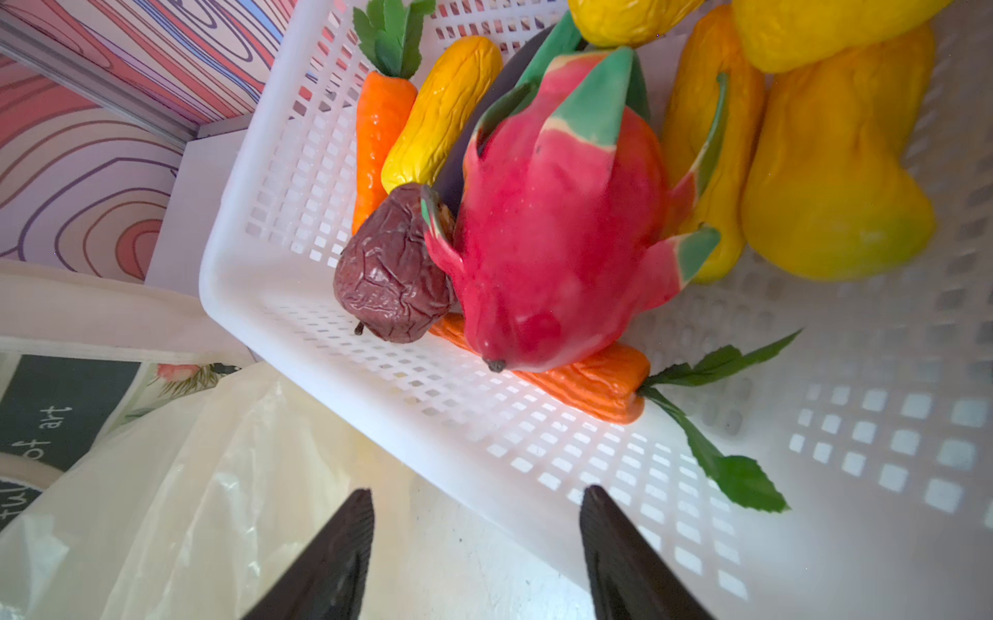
left or right of the gripper, the toy dragon fruit seen at (x=549, y=231)? Tell me briefly. Right, that's it.
wrist camera vertical offset from the gripper axis to the toy dragon fruit seen at (x=549, y=231)
Give it in centimetres. Tell me briefly. A correction of 5.5 cm up.
What forward advance puts the fingertips level with the toy dragon fruit seen at (x=549, y=231)? Give it in centimetres. Tell me briefly. About 5.9 cm along the axis.
What advance is still needed to bring the fingertips level with the white lattice basket seen at (x=484, y=430)? Give it in centimetres. Tell me briefly. Approx. 4.5 cm.
